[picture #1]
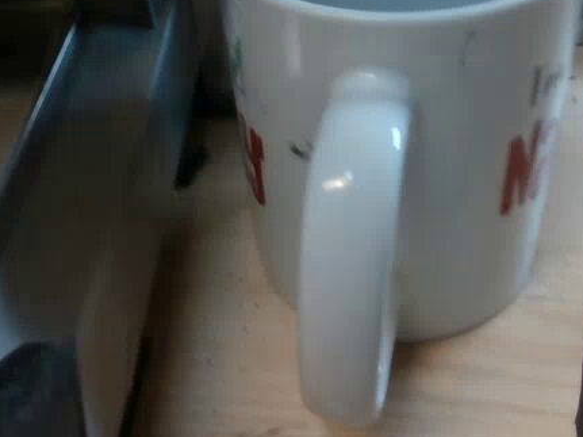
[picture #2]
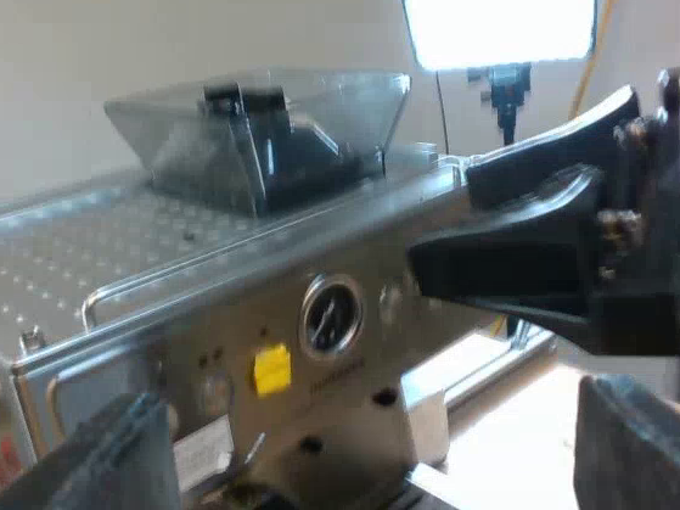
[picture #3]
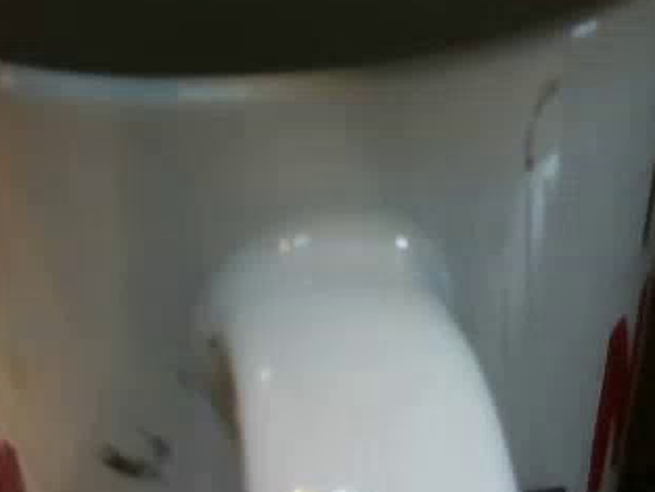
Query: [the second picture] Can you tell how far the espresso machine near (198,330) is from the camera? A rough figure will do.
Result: About 323 millimeters from the camera.
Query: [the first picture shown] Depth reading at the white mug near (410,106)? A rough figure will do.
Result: Depth: 161 millimeters.
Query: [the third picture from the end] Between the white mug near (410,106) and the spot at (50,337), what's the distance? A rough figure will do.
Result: The distance is about 81 millimeters.
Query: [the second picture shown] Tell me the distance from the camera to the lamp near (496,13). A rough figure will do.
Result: The depth is 931 millimeters.
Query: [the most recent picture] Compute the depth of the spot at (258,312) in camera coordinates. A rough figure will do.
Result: The camera is 94 millimeters from the spot at (258,312).
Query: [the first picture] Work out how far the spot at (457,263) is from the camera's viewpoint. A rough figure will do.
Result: Maybe 197 millimeters.
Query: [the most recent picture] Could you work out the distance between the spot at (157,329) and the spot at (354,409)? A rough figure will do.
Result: It's about 22 millimeters.
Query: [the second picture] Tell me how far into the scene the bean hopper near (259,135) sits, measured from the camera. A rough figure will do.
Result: I'd estimate 406 millimeters.
